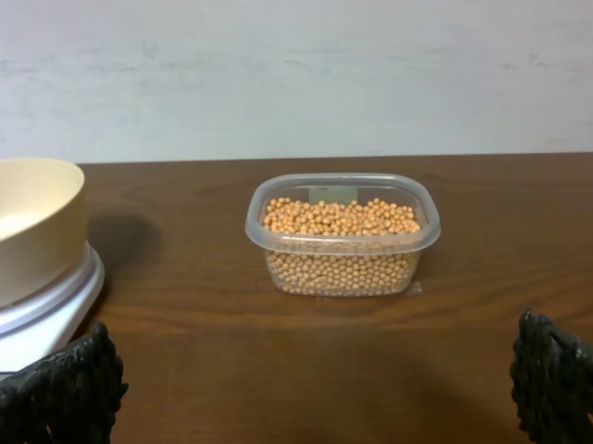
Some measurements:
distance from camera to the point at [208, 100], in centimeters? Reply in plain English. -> The point at [208, 100] sits 57.4 cm from the camera.
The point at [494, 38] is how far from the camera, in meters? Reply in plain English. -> Looking through the camera, the point at [494, 38] is about 0.529 m away.
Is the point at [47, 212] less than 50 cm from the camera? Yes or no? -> Yes.
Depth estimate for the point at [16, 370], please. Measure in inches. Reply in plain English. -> From the lens, the point at [16, 370] is about 10.9 in away.
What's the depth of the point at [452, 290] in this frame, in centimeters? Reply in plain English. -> The point at [452, 290] sits 35.3 cm from the camera.
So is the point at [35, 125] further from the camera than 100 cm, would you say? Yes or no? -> No.
